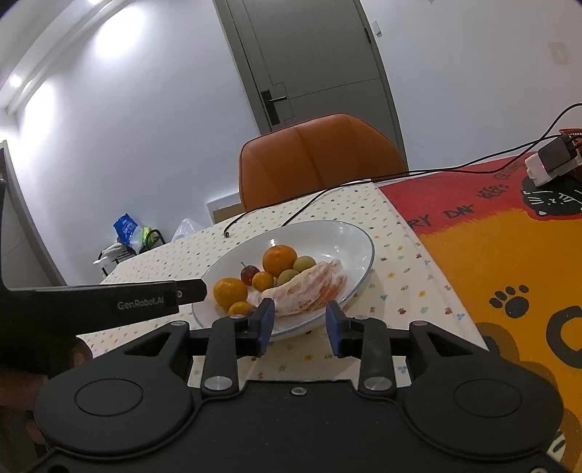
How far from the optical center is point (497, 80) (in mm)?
558

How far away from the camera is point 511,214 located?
29.7 cm

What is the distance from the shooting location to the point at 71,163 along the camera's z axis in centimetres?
164.7

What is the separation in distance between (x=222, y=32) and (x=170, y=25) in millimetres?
412

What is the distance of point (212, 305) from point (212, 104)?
5.424 feet

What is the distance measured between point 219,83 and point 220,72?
7.6 centimetres

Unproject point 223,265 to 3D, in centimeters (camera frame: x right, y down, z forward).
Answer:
(-10.1, 3.2, 35.0)

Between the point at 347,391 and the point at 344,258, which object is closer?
the point at 347,391

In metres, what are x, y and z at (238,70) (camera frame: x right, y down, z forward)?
(-0.385, -1.083, 1.450)

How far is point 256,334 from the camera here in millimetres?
96

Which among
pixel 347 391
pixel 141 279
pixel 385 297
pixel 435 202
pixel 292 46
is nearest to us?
pixel 347 391

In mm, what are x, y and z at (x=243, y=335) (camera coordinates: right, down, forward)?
(-20, 35, 94)

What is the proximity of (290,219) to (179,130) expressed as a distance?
1536 millimetres

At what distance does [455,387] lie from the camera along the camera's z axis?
0.161 ft

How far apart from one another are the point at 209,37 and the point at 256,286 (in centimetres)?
180.6

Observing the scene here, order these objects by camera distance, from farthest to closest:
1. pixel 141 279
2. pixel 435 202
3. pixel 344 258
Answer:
1. pixel 141 279
2. pixel 435 202
3. pixel 344 258

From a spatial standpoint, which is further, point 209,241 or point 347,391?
point 209,241

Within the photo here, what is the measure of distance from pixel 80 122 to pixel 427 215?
245.3cm

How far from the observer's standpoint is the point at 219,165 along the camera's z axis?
5.672 ft

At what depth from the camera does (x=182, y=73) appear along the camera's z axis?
4.715 ft

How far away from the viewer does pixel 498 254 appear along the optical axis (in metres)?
0.245

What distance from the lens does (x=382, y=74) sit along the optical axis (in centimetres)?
145.3

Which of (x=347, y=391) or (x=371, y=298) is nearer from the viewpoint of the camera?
(x=347, y=391)
